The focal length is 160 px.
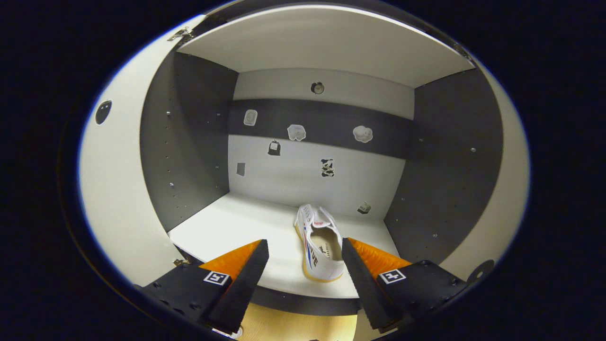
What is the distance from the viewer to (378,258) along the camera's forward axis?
0.295ft

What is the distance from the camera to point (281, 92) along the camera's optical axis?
0.324 meters

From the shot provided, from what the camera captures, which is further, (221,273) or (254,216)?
(254,216)

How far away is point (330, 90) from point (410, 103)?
20.8 centimetres

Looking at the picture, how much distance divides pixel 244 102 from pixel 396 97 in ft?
1.308

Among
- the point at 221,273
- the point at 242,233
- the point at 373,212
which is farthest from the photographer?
the point at 373,212

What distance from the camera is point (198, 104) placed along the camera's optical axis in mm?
236

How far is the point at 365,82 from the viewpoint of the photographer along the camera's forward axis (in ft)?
0.916

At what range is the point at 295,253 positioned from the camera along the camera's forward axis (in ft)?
0.814

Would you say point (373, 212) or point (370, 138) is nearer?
point (370, 138)

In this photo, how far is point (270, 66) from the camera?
0.950ft

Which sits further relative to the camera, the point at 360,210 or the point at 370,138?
the point at 360,210

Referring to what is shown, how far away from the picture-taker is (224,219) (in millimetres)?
311

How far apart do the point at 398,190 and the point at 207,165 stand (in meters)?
0.497

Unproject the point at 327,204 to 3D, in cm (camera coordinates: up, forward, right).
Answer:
(-9.4, 40.0, 6.5)

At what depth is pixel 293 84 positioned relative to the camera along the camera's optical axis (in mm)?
313

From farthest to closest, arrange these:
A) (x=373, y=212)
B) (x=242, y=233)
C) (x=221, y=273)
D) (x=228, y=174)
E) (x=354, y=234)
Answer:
(x=228, y=174) > (x=373, y=212) > (x=354, y=234) > (x=242, y=233) > (x=221, y=273)

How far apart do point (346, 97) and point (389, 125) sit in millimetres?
127

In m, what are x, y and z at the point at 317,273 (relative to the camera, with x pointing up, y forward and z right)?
(-0.162, 0.172, 0.020)

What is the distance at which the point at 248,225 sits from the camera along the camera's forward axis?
12.12 inches

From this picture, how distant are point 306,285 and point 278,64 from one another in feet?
1.715

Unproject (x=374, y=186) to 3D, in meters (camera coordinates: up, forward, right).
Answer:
(-0.036, 0.358, 0.182)

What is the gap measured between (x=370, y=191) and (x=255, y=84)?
451 millimetres
